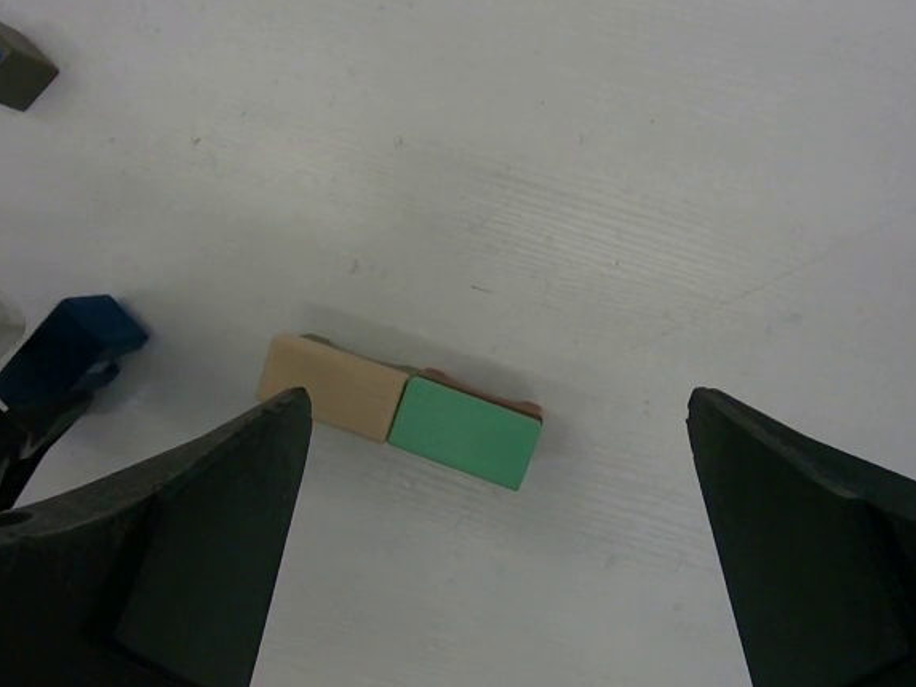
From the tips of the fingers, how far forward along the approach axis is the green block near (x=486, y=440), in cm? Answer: approx. 4.2 cm
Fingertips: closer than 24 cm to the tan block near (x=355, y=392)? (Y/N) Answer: Y
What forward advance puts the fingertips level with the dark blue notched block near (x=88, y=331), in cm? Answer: approx. 8.6 cm
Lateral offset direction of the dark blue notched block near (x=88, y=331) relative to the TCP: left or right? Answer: left
